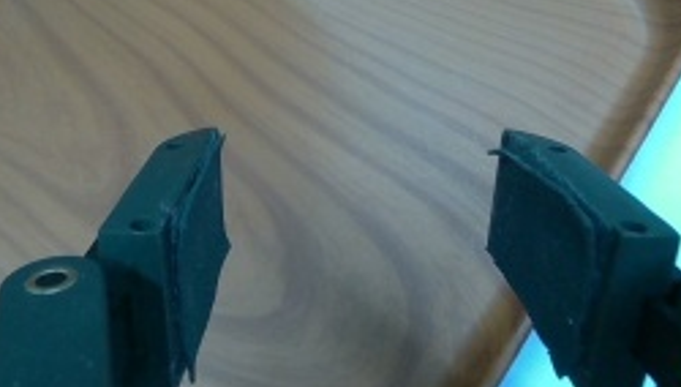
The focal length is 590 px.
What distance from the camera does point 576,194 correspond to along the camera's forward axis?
8.1cm

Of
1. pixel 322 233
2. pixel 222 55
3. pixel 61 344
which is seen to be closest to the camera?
pixel 61 344

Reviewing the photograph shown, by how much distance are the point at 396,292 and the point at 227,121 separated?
0.07 meters

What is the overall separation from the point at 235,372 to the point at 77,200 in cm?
6.3

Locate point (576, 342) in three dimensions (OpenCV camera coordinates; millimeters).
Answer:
(31, 19, 81)

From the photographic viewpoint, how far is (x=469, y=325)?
0.14 m

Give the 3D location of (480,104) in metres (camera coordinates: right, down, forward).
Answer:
(0.037, -0.024, 0.160)

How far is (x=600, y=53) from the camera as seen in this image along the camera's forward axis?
6.45 inches

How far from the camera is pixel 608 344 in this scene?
7.9cm

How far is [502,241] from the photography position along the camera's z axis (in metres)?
0.10

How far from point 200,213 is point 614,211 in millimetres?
55

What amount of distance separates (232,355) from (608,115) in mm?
112

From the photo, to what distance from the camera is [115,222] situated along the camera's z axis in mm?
73

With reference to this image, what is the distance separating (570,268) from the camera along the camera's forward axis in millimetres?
82

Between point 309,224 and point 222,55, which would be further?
point 222,55

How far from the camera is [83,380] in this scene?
2.11 inches

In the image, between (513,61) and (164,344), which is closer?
(164,344)

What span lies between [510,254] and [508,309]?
44 millimetres

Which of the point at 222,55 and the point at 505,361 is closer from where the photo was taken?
the point at 505,361

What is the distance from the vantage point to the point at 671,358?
72 mm

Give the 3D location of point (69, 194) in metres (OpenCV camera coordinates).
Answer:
(-0.073, 0.000, 0.155)

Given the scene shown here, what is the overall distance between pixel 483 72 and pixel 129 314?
12.2 centimetres

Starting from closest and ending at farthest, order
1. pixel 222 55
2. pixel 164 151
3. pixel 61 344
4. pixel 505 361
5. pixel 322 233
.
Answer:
pixel 61 344, pixel 164 151, pixel 505 361, pixel 322 233, pixel 222 55
